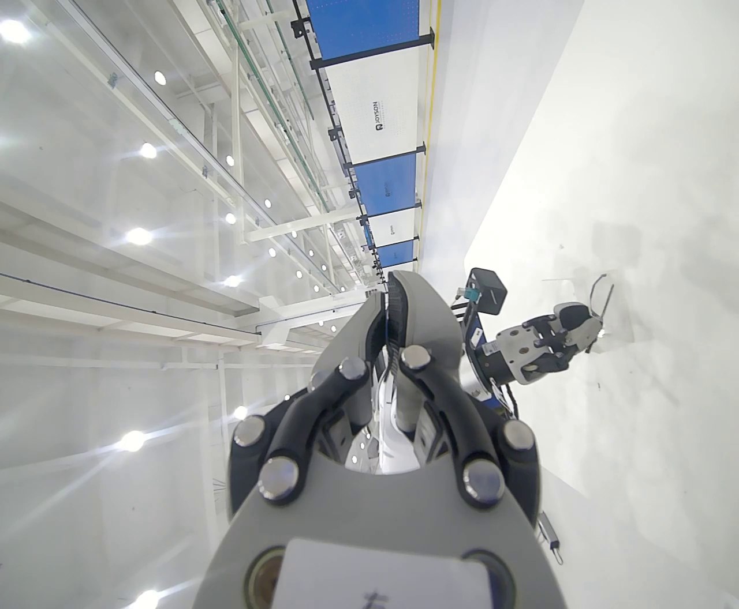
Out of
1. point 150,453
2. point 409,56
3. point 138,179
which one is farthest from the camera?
point 138,179

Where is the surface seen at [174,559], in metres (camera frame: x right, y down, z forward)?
(-2.830, 3.539, 3.313)

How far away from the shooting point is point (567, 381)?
0.465 metres

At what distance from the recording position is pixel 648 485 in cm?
32.1

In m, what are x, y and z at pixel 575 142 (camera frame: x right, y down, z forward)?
(0.232, -0.186, 0.324)

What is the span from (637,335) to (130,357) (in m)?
4.953

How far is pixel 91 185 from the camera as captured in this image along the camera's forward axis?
3307 millimetres

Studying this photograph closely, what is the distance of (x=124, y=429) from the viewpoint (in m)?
3.218

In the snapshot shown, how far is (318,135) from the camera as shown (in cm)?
585.6

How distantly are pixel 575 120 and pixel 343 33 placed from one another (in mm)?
2977

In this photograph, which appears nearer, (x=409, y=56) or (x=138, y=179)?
(x=409, y=56)

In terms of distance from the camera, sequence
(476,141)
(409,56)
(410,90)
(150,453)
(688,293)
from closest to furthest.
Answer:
(688,293) < (476,141) < (409,56) < (410,90) < (150,453)

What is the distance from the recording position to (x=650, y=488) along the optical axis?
31.8 cm

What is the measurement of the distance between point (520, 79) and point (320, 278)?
6.358m

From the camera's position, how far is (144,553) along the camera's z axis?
119.49 inches

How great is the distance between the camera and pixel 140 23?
3645 mm

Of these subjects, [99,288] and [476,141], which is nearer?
[476,141]

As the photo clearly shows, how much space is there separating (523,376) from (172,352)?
502.4 cm

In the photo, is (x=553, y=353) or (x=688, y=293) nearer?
(x=688, y=293)

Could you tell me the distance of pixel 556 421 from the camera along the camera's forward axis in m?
0.529

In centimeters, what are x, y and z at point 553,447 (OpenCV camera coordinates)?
(35.3, 31.1, 56.1)

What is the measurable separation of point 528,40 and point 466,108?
3.196ft

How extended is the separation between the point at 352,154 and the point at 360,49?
1377 millimetres
